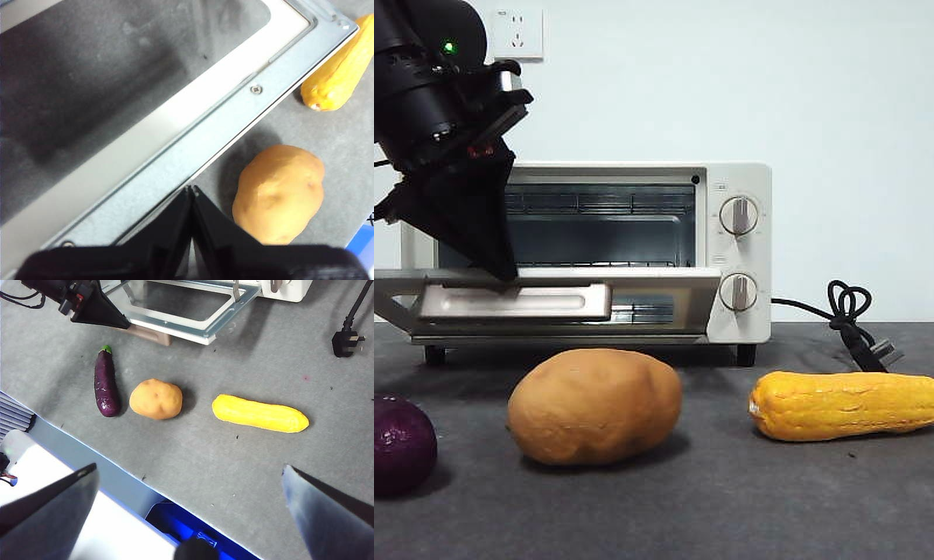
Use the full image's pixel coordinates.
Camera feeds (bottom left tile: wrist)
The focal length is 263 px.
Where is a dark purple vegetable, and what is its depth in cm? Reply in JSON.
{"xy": [107, 384], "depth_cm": 47.3}
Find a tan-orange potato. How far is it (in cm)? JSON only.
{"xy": [155, 399], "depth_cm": 40.1}
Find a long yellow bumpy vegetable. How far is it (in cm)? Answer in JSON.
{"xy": [260, 413], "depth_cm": 35.7}
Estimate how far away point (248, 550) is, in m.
0.340
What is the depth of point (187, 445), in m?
0.416
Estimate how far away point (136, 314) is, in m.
0.415
